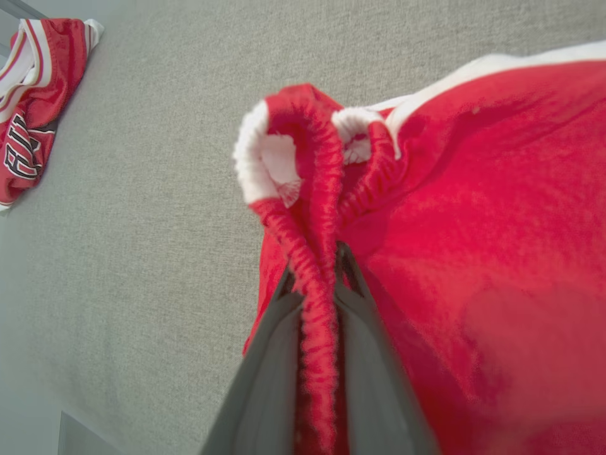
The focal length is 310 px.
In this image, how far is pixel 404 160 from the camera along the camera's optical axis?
12.0cm

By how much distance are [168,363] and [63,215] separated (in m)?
0.209

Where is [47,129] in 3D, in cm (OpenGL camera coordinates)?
(-29.9, 11.4, -35.7)

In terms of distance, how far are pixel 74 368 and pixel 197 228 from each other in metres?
0.188

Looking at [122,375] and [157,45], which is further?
[157,45]

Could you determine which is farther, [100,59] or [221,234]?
[100,59]

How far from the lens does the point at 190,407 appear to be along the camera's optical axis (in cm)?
18.9

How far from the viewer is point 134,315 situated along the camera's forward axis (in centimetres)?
22.2

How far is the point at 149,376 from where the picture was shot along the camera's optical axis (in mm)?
210

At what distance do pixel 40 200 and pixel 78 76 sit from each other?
5.81 inches

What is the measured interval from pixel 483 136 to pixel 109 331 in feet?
0.902

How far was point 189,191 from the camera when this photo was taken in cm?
20.8

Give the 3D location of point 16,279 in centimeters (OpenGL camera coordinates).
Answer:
(-33.6, -6.1, -35.6)

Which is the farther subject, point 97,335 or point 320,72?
point 97,335

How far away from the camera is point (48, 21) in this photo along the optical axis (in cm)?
31.4

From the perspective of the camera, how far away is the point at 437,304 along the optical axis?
11.8 cm

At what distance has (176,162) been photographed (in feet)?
0.728

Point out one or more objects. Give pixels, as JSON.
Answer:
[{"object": "white-trimmed waistband", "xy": [315, 190]}]
